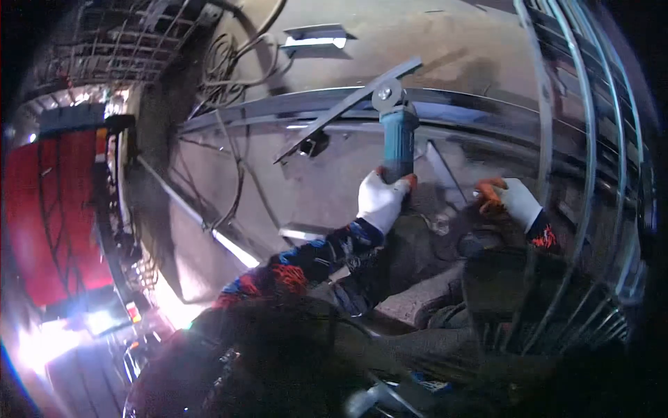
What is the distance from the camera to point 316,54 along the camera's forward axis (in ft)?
1.987

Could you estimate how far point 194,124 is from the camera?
1.038 m

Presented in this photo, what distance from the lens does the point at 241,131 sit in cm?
83.6

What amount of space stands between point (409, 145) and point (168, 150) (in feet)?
5.699

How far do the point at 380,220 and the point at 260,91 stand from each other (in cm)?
74.7

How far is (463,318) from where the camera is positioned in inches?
16.54

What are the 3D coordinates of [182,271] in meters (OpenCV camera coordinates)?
(-1.358, 0.563, 1.586)

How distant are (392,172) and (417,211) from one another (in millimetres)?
195

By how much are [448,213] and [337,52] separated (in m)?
0.612

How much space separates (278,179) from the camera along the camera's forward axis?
77.0 centimetres

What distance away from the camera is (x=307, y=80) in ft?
2.154

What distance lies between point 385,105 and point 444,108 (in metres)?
0.183

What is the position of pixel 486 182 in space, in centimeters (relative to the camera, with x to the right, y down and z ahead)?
(30.1, -5.4, 32.4)

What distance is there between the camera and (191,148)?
1.086m

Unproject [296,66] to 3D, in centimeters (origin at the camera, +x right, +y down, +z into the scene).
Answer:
(-12.0, -53.7, 66.0)

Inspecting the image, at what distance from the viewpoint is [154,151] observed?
149.5 centimetres

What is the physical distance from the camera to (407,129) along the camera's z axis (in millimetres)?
386
